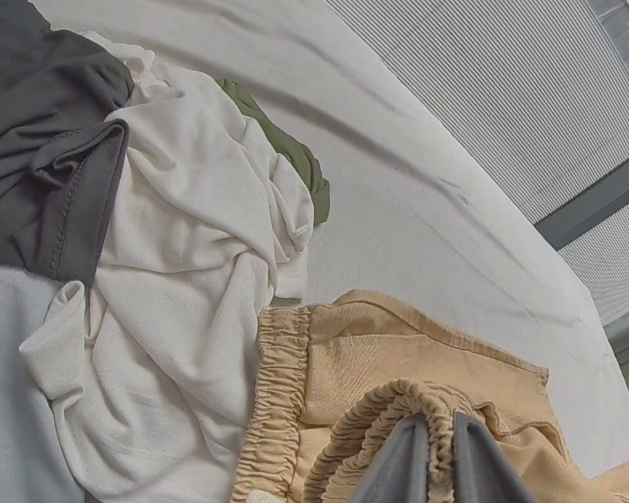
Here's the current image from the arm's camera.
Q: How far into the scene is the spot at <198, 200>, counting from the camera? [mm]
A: 192 mm
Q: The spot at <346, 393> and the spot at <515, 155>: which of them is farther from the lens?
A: the spot at <515, 155>
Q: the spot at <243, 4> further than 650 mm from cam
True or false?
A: false
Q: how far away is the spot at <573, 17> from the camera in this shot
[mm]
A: 726 mm
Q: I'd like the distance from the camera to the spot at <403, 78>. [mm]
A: 1044 mm
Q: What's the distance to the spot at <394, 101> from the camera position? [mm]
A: 715 mm
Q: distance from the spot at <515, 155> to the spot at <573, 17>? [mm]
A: 563 mm
